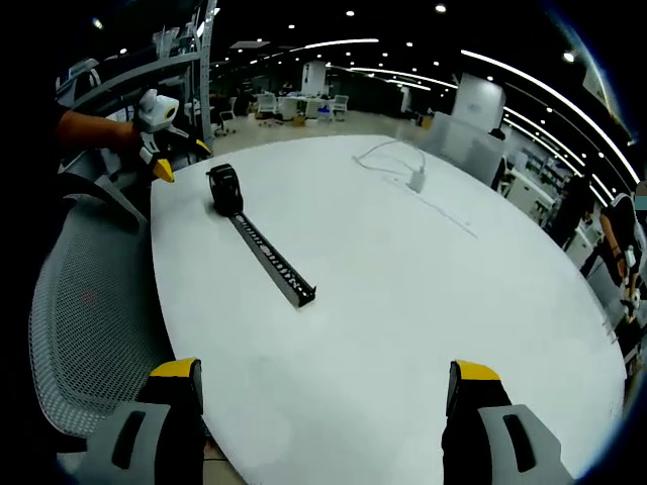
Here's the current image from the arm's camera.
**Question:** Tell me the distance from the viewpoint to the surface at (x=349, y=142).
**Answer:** 31.3 inches

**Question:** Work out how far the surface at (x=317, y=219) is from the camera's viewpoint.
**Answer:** 14.8 inches

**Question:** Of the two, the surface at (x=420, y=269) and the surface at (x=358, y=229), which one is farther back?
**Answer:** The surface at (x=358, y=229)

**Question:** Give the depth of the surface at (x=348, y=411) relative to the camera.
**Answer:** 6.6 inches

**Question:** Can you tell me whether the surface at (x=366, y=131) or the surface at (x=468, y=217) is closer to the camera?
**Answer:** The surface at (x=468, y=217)

